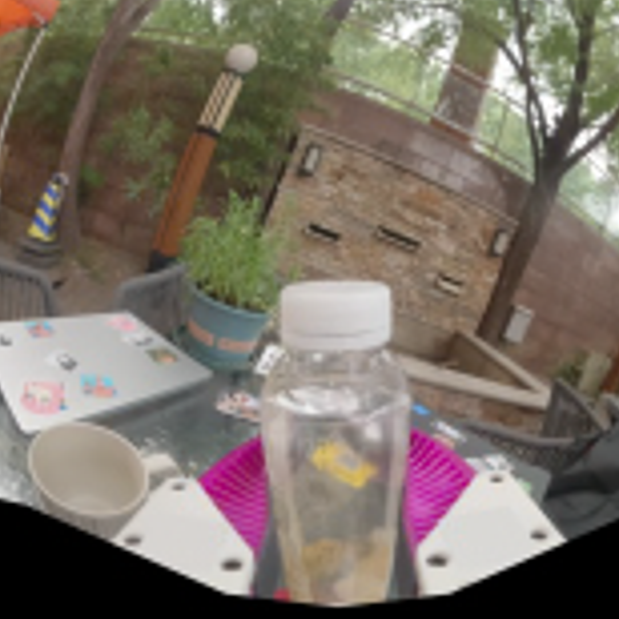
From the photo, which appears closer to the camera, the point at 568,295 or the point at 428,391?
the point at 428,391

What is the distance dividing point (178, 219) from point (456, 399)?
7.173ft

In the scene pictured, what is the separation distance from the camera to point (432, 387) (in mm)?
1845

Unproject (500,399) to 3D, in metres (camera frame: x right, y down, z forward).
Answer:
(1.165, 0.581, 1.896)

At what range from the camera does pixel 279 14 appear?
2.079 m

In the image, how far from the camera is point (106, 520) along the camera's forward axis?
0.524ft

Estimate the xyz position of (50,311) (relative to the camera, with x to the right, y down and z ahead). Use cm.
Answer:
(-60.9, 1.6, 64.9)

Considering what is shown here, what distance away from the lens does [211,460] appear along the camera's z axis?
0.368 m

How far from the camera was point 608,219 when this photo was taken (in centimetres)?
334.7

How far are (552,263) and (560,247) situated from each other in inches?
9.43

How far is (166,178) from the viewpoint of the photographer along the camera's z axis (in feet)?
7.712

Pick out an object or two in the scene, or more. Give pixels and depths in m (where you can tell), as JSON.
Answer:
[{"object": "tabletop", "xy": [170, 436], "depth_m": 0.378}, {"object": "stone wall", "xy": [452, 211], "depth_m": 3.231}, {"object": "potted plant", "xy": [235, 267], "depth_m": 0.547}, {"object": "pale cup", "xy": [94, 472], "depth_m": 0.229}, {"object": "clear bottle", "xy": [335, 444]}, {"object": "silver laptop", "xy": [90, 363], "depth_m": 0.404}]

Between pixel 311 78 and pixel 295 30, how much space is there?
480mm

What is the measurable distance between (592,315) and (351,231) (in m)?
3.796

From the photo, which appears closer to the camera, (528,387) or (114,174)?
(528,387)

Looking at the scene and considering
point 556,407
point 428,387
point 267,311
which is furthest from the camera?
point 428,387

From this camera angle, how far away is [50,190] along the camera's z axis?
6.946 feet

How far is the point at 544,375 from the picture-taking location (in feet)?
13.240
